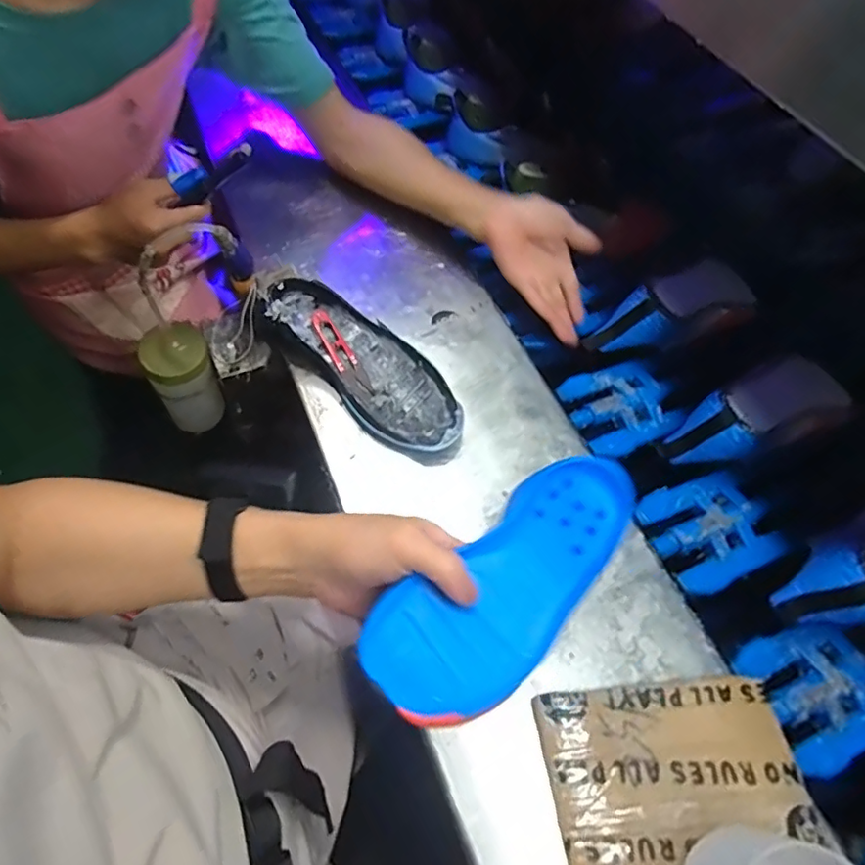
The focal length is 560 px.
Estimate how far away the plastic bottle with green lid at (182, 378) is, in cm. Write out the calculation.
Edges: (164, 324), (200, 433)
Physical size ≈ 13.7 cm
Apparent size = √((200 - 164)² + (433 - 324)²) = 115 px
Depth = focal length × physical size / apparent size = 560 × 13.7 / 115 = 66.7 cm
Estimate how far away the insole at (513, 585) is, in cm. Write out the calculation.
Edges: (374, 685), (631, 481)
Physical size ≈ 21.8 cm
Apparent size = √((631 - 374)² + (685 - 481)²) = 328 px
Depth = focal length × physical size / apparent size = 560 × 21.8 / 328 = 37.2 cm
